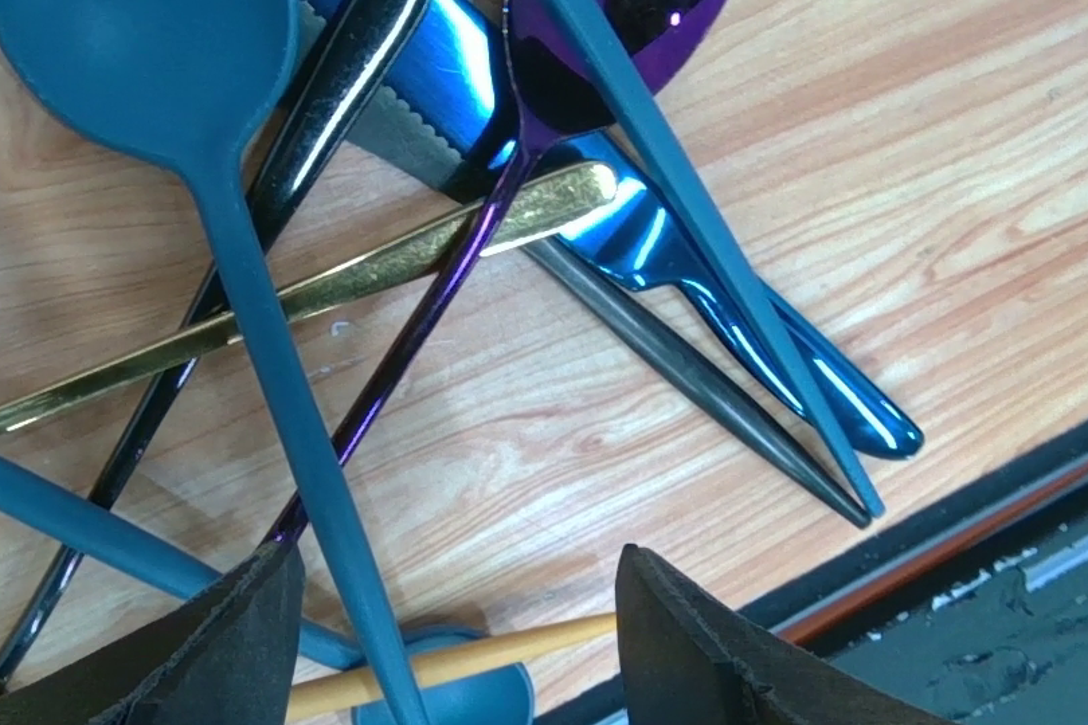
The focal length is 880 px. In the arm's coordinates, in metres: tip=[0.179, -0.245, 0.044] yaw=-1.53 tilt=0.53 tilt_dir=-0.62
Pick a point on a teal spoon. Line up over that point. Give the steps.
Teal spoon: pixel (258, 312)
Spot straight below the gripper: (396, 471)
Gap right in the picture ≈ -0.027 m
Gap up in the picture ≈ 0.042 m
Picture right, in the arm's axes = (cos(yaw), sin(yaw)) = (cos(-1.53), sin(-1.53)) = (0.041, -0.999)
Picture up, in the arm's axes = (-sin(yaw), cos(yaw)) = (0.999, 0.041)
Move = gap right · picture right + gap up · picture up = -0.027 · (0.041, -0.999) + 0.042 · (0.999, 0.041) = (0.041, 0.029) m
Goal = tip + move = (0.179, -0.245) + (0.041, 0.029) = (0.220, -0.216) m
Length of the move = √(0.041² + 0.029²) = 0.050 m
Already lined up (within 0.02 m)? 0.050 ≥ 0.02, so no
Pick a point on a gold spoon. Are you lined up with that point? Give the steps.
Gold spoon: pixel (195, 341)
Spot straight below the gripper: (396, 471)
Gap right in the picture ≈ -0.038 m
Gap up in the picture ≈ 0.036 m
Picture right, in the arm's axes = (cos(yaw), sin(yaw)) = (cos(-1.53), sin(-1.53)) = (0.041, -0.999)
Picture up, in the arm's axes = (-sin(yaw), cos(yaw)) = (0.999, 0.041)
Move = gap right · picture right + gap up · picture up = -0.038 · (0.041, -0.999) + 0.036 · (0.999, 0.041) = (0.034, 0.039) m
Goal = tip + move = (0.179, -0.245) + (0.034, 0.039) = (0.213, -0.206) m
Length of the move = √(0.034² + 0.039²) = 0.052 m
Lined up (within 0.02 m)? 0.052 ≥ 0.02, so no
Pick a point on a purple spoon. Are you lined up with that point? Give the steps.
Purple spoon: pixel (676, 8)
Spot straight below the gripper: (396, 471)
Gap right in the picture ≈ 0.045 m
Gap up in the picture ≈ 0.086 m
Picture right, in the arm's axes = (cos(yaw), sin(yaw)) = (cos(-1.53), sin(-1.53)) = (0.041, -0.999)
Picture up, in the arm's axes = (-sin(yaw), cos(yaw)) = (0.999, 0.041)
Move = gap right · picture right + gap up · picture up = 0.045 · (0.041, -0.999) + 0.086 · (0.999, 0.041) = (0.088, -0.041) m
Goal = tip + move = (0.179, -0.245) + (0.088, -0.041) = (0.267, -0.286) m
Length of the move = √(0.088² + (-0.041)²) = 0.097 m
Lined up (within 0.02 m)? 0.097 ≥ 0.02, so no
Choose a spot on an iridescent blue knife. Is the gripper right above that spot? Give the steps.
Iridescent blue knife: pixel (720, 301)
Spot straight below the gripper: (396, 471)
Gap right in the picture ≈ 0.068 m
Gap up in the picture ≈ 0.032 m
Picture right, in the arm's axes = (cos(yaw), sin(yaw)) = (cos(-1.53), sin(-1.53)) = (0.041, -0.999)
Picture up, in the arm's axes = (-sin(yaw), cos(yaw)) = (0.999, 0.041)
Move = gap right · picture right + gap up · picture up = 0.068 · (0.041, -0.999) + 0.032 · (0.999, 0.041) = (0.035, -0.067) m
Goal = tip + move = (0.179, -0.245) + (0.035, -0.067) = (0.214, -0.312) m
Length of the move = √(0.035² + (-0.067)²) = 0.076 m
Lined up (within 0.02 m)? 0.076 ≥ 0.02, so no
